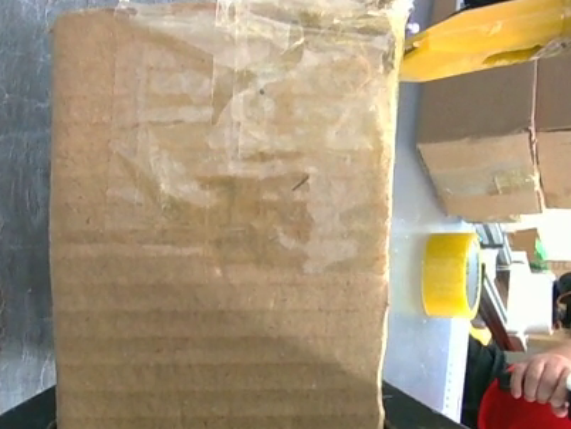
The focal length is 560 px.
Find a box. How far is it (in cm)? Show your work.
Pixel: (223, 134)
Edges: (52, 295), (386, 302)
Span in pixels = sqrt((386 - 52)^2 + (302 - 295)^2) = 334 px
Real span: about 4.8 cm
Depth = focal length * real span / span in pixels = 560 * 4.8 / 334 = 8.0 cm
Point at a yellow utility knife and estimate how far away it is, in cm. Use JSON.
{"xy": [510, 33], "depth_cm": 9.2}
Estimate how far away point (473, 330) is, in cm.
109.5
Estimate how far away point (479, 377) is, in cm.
113.4
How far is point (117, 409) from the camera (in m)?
0.082
